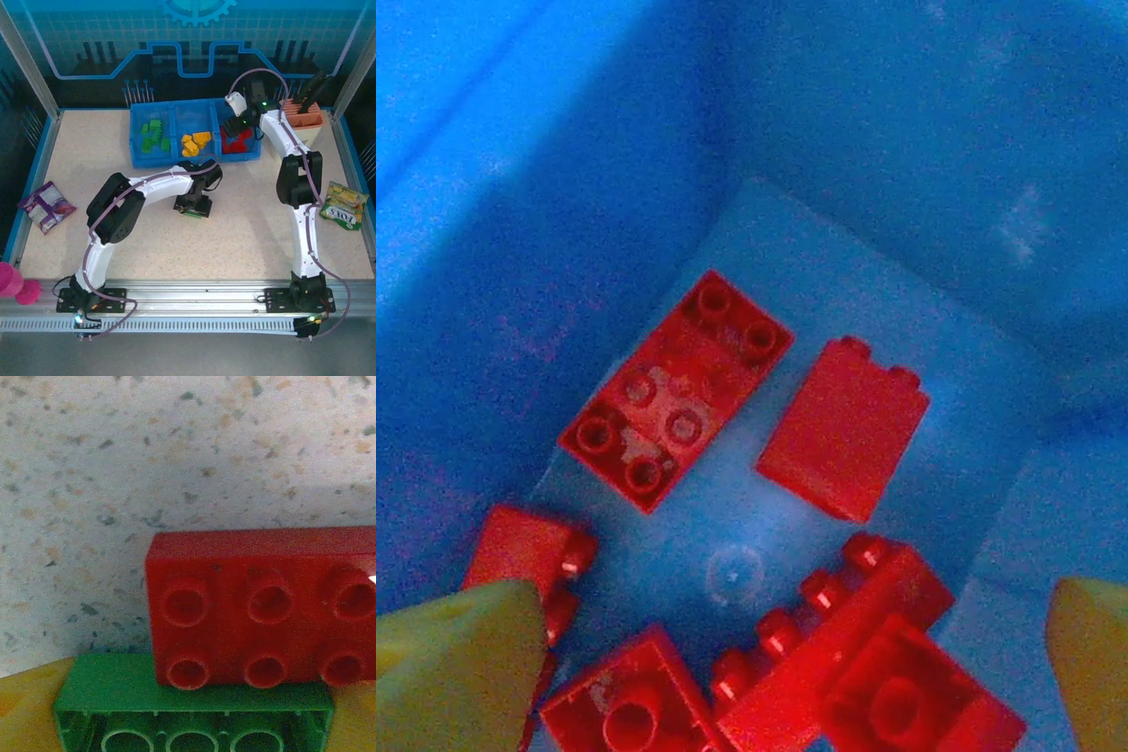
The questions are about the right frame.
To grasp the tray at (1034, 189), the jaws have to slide right.
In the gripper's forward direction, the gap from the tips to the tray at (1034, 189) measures 2.7 in.
